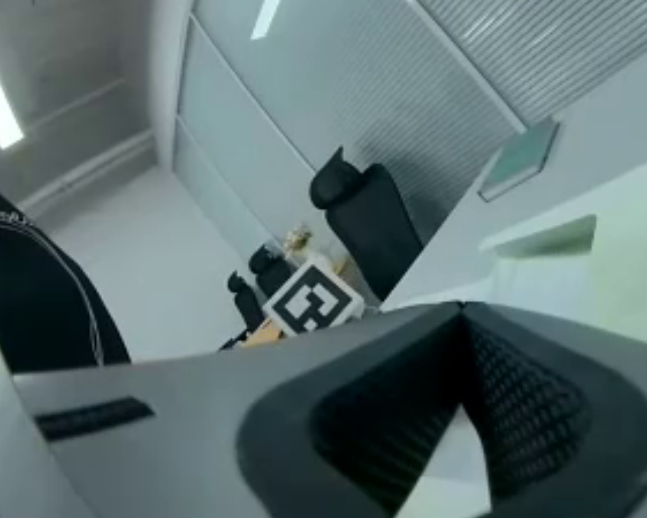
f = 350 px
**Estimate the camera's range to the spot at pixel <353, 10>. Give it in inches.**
42 inches

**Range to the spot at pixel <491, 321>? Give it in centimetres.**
10 centimetres

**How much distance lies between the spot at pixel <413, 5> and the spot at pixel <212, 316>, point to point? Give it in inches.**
145 inches

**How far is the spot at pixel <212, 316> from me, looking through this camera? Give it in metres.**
4.00 metres

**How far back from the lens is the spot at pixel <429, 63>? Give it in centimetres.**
99 centimetres

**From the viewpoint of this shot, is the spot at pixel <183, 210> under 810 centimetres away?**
yes

